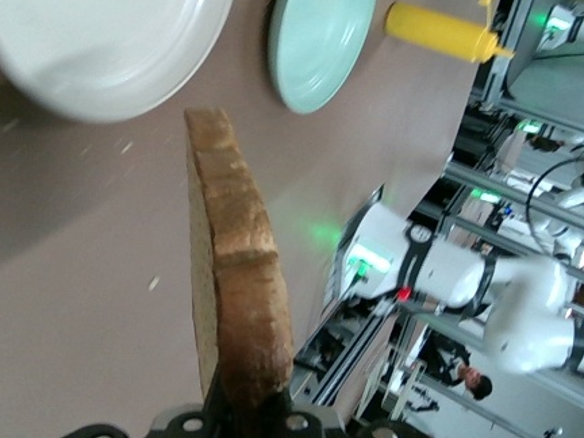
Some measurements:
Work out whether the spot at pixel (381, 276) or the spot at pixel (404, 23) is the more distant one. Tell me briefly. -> The spot at pixel (381, 276) is the more distant one.
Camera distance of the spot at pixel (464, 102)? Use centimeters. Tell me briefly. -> Its depth is about 155.7 centimeters.
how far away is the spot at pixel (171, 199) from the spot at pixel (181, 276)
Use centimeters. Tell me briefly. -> I get 11.0 centimeters.
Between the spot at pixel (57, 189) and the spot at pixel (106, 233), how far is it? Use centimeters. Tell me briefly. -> Best guess: 7.3 centimeters.
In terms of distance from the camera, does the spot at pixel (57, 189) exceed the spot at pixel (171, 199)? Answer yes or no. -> No.
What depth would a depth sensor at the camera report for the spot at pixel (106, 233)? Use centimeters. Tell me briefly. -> Somewhere near 43.1 centimeters.
